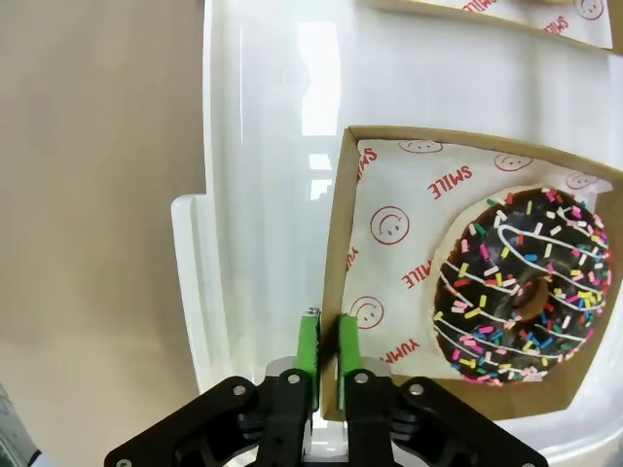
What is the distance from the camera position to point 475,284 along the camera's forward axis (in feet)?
0.454

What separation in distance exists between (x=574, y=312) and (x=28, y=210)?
0.320m

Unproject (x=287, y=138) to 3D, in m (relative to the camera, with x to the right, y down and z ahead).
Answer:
(-0.011, -0.046, 0.152)

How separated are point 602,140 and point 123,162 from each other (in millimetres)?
260

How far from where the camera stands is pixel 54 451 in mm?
254

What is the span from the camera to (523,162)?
0.466ft

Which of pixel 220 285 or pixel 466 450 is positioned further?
pixel 220 285

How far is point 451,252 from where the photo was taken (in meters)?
0.143

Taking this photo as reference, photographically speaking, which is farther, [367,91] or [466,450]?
[367,91]

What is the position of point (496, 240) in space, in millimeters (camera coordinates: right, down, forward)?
(76, 0, 133)

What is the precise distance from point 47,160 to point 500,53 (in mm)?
258

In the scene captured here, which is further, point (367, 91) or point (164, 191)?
point (164, 191)

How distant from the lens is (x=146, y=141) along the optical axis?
0.164 m

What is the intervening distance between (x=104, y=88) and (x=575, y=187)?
0.251 m

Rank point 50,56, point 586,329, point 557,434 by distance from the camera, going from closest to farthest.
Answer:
point 586,329 → point 50,56 → point 557,434

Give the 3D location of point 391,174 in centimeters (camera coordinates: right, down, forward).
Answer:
(3.5, -3.0, 15.3)

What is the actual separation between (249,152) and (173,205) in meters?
0.041

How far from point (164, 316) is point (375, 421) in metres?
0.146

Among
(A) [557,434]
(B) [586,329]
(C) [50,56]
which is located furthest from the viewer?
(A) [557,434]

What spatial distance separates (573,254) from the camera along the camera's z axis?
0.126m

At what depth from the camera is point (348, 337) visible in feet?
0.432

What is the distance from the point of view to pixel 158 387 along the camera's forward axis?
0.679 feet

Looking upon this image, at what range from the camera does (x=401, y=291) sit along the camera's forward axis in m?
0.163
